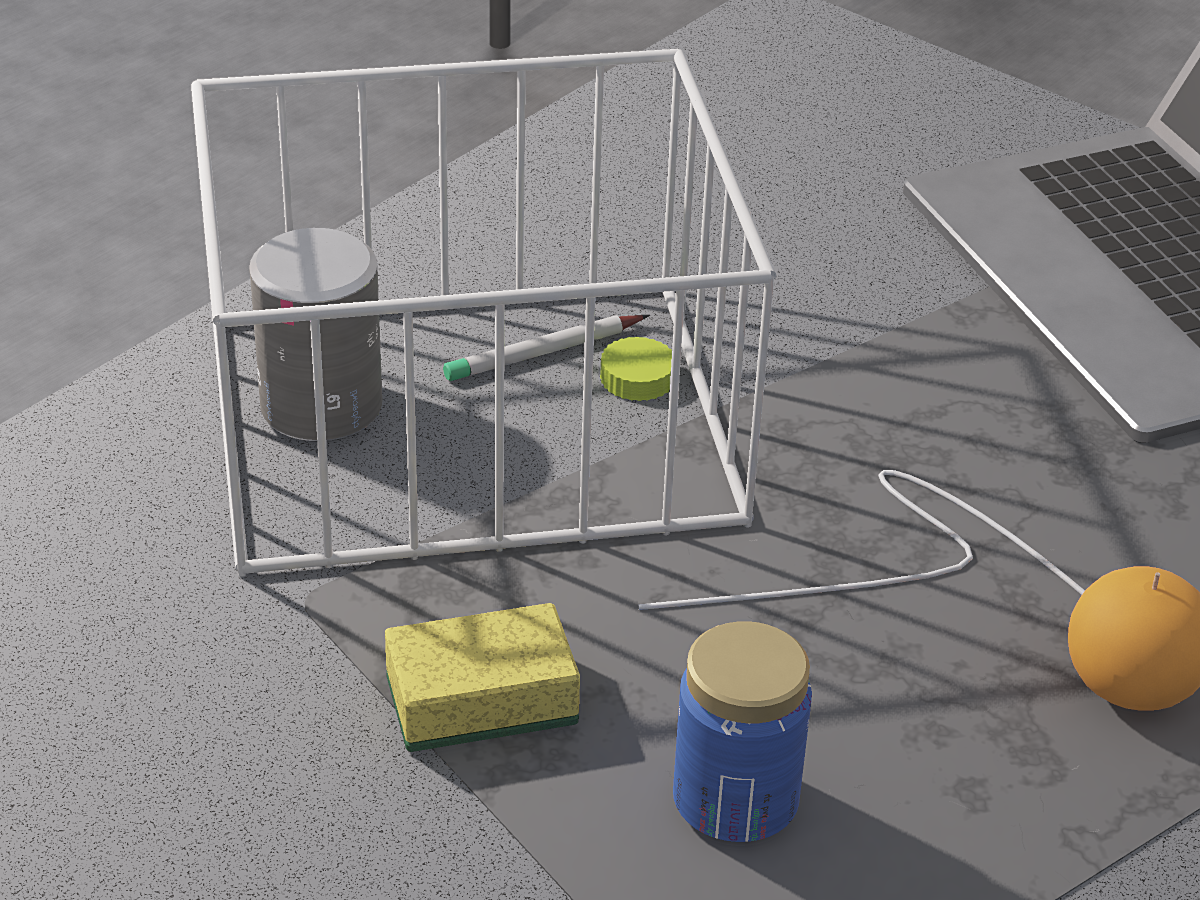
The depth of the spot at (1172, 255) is 5 ft.
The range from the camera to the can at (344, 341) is 4 ft.
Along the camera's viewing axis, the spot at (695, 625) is 4 ft out.
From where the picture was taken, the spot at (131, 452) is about 5 ft away.
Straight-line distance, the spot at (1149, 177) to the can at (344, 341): 2 ft.
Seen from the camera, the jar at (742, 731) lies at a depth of 4 ft.
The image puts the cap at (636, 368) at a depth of 5 ft.
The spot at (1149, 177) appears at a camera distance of 5 ft.
